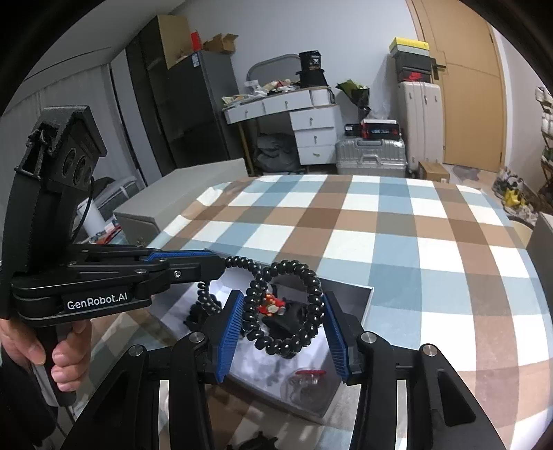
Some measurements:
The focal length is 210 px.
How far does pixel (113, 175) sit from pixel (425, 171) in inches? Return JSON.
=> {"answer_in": 143.8}
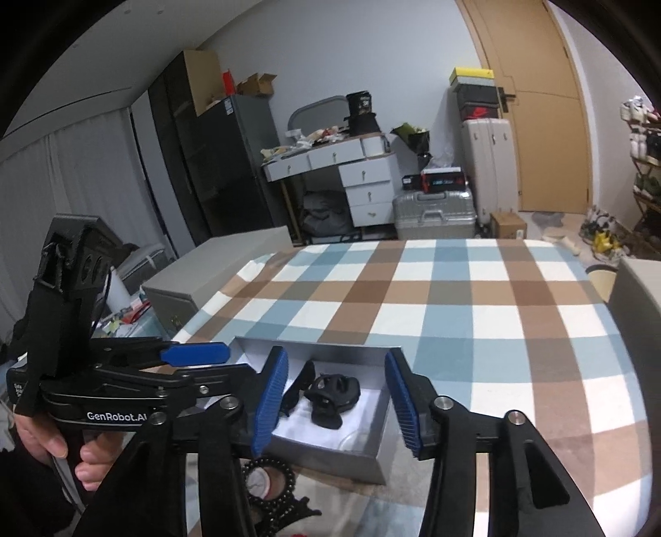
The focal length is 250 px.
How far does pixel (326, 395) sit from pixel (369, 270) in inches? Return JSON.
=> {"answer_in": 11.7}
